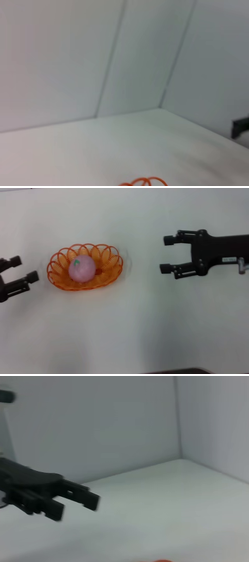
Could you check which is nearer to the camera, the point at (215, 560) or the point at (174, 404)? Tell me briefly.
The point at (215, 560), it seems.

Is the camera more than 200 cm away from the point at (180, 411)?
No.

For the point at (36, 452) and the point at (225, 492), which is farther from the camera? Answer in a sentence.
The point at (36, 452), it's more distant.

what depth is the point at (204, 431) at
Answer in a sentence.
The point at (204, 431) sits about 92.4 cm away.

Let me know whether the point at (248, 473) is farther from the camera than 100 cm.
No.

